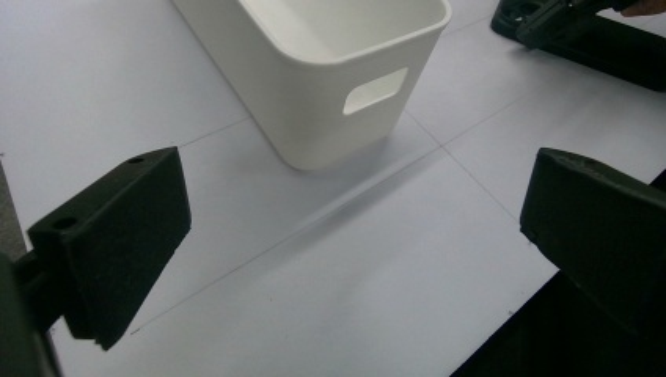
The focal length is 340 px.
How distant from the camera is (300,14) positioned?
0.960ft

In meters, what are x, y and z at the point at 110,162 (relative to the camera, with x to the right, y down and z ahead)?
(-0.136, -0.016, 0.208)

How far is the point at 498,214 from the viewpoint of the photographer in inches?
8.68

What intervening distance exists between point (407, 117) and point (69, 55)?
256mm

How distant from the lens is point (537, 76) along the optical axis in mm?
299

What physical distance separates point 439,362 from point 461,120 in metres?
0.173

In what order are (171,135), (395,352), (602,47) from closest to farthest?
1. (395,352)
2. (171,135)
3. (602,47)

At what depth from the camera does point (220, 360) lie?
0.159 m

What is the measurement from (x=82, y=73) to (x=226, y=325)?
212 millimetres

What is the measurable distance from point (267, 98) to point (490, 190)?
15.8 centimetres

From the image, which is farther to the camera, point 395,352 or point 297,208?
point 297,208

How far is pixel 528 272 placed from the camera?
0.660 feet

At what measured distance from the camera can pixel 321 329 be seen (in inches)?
6.78

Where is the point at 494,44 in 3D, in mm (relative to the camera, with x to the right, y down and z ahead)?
(153, -135, 317)

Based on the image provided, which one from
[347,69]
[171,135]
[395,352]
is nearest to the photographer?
[347,69]

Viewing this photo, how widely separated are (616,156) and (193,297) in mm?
313

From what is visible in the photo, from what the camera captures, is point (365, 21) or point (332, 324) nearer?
point (332, 324)

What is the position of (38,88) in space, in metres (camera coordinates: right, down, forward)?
(-0.201, -0.068, 0.231)

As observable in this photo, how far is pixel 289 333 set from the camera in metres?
0.169

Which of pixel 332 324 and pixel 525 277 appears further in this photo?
pixel 525 277

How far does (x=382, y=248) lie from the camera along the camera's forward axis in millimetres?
199

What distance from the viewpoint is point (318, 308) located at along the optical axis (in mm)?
177

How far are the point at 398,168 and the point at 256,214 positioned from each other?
0.321ft
